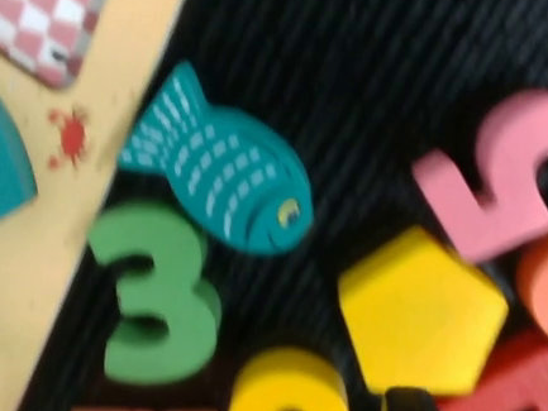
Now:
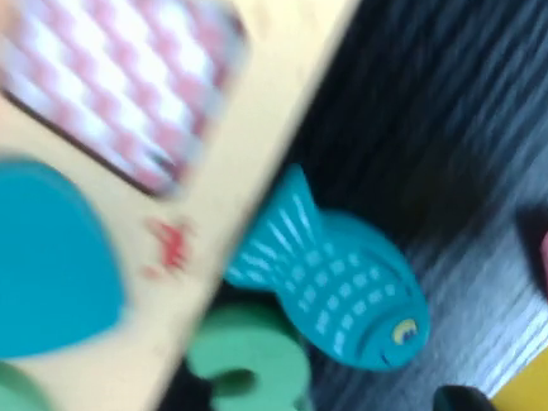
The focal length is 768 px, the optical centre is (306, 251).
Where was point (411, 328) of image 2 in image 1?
[294, 209]
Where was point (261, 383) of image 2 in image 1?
[158, 266]
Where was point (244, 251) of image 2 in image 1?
[135, 136]
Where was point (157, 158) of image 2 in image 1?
[56, 54]
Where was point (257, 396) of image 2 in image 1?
[155, 280]
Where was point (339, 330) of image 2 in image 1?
[227, 212]
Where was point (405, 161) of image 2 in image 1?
[284, 57]
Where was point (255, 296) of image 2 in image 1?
[154, 188]
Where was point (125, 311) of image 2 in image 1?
[30, 198]
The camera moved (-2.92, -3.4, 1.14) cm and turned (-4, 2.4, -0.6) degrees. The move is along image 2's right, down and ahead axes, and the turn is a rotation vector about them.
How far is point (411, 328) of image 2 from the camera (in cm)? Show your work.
Same point in image 1: (294, 209)
Lens distortion: small
Corrected for the turn = (294, 209) rotated by (4, -2.4, 0.6) degrees = (262, 155)
Parallax in y = 155 - 328 = -173 px
Pixels from centre = 155 - 251 = -96 px
Depth = (focal length * move down - pixels from centre * move ahead) / parallax = (768 * (-3.4) - (-96) * 1.14) / (-173) = (-2611.2 - (-109.44)) / (-173) = -2501.76 / (-173) = 14.5 cm
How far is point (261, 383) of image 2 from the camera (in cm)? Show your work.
Same point in image 1: (158, 266)
Lens distortion: small
Corrected for the turn = (158, 266) rotated by (4, -2.4, 0.6) degrees = (124, 210)
Parallax in y = 210 - 383 = -173 px
Pixels from centre = 210 - 251 = -41 px
Depth = (focal length * move down - pixels from centre * move ahead) / parallax = (768 * (-3.4) - (-41) * 1.14) / (-173) = (-2611.2 - (-46.74)) / (-173) = -2564.46 / (-173) = 14.8 cm
